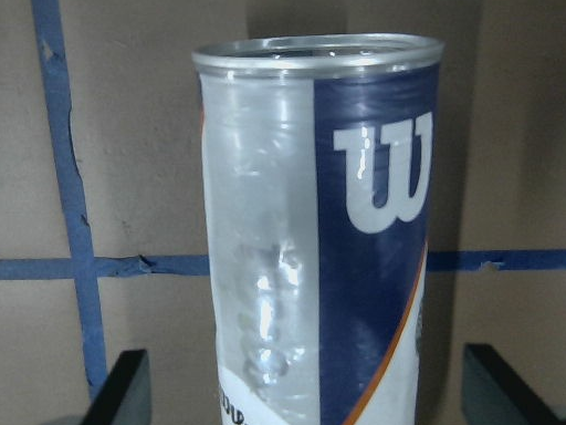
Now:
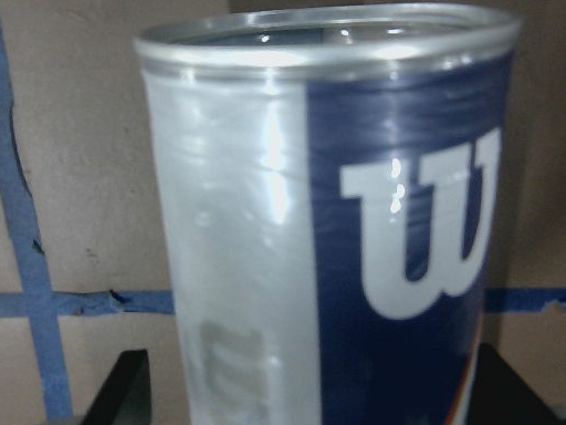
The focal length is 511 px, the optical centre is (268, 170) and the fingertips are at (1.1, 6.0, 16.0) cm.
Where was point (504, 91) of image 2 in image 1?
[433, 89]
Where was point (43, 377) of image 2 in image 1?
[83, 330]
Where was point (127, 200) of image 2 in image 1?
[155, 183]
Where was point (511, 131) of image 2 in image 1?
[444, 122]
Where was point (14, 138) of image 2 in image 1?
[71, 135]
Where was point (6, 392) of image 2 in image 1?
[52, 343]
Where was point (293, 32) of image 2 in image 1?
[294, 52]
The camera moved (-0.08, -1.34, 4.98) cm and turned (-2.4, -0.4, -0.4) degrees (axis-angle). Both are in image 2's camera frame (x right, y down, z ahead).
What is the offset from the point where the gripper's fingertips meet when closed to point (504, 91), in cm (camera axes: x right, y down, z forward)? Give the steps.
In image 1: (433, 89)
Lens distortion: small
Without the rotation = (433, 89) rotated by (2.4, 0.4, 0.4) degrees = (439, 68)
Parallax in x = 439 - 504 = -65 px
Pixels from centre = 439 - 268 = 171 px
Depth = (focal length × move right - pixels from centre × move ahead) / parallax = (511 × (-0.08) - 171 × 4.98) / (-65) = (-40.88 - 851.58) / (-65) = -892.46 / (-65) = 13.7 cm
Right of the camera = (x - centre x) × depth / focal length = (504 - 268) × 13.7 / 511 = 6.3 cm
Down from the camera = (y - centre y) × depth / focal length = (91 - 170) × 13.7 / 511 = -2.1 cm
Offset = (right, down, depth) - fingertips = (6.3, -2.1, 13.7) - (1.1, 6.0, 16.0) = (5.2, -8.1, -2.3) cm
Is that point where the fingertips would close? no
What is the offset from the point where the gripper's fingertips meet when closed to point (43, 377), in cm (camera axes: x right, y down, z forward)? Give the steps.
In image 1: (83, 330)
Lens distortion: small
Without the rotation = (83, 330) rotated by (2.4, 0.4, 0.4) degrees = (88, 305)
Parallax in y = 305 - 377 = -72 px
Pixels from centre = 305 - 170 = 135 px
Depth = (focal length × move down - pixels from centre × move ahead) / parallax = (511 × (-1.34) - 135 × 4.98) / (-72) = (-684.74 - 672.3) / (-72) = -1357.04 / (-72) = 18.8 cm
Right of the camera = (x - centre x) × depth / focal length = (43 - 268) × 18.8 / 511 = -8.3 cm
Down from the camera = (y - centre y) × depth / focal length = (377 - 170) × 18.8 / 511 = 7.6 cm
Offset = (right, down, depth) - fingertips = (-8.3, 7.6, 18.8) - (1.1, 6.0, 16.0) = (-9.4, 1.6, 2.8) cm
Is that point where the fingertips would close? no
